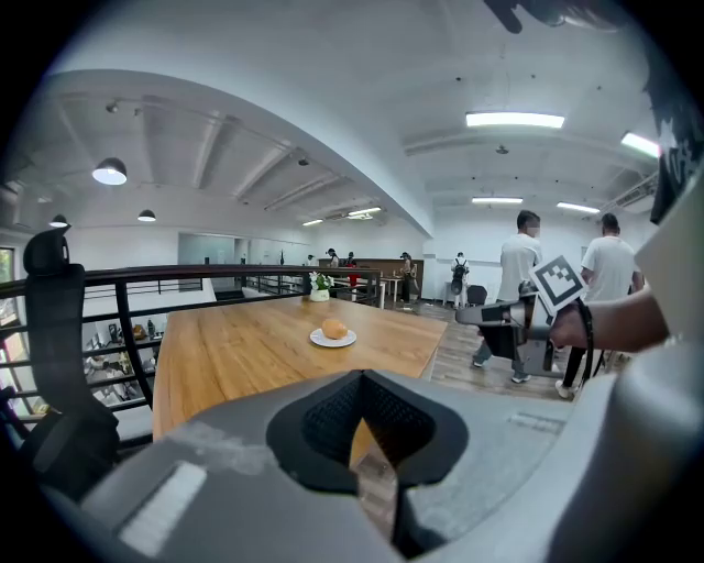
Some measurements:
Question: What is the distance between the camera and the food at (333, 327)? Don't guess: give "skip" if it isn't shown.
Answer: 0.52 metres

Question: Give a pixel on a flower pot, and its distance along the optical axis in m. Don't guess: give "skip" if it isn't shown.
Answer: (320, 294), 1.08 metres

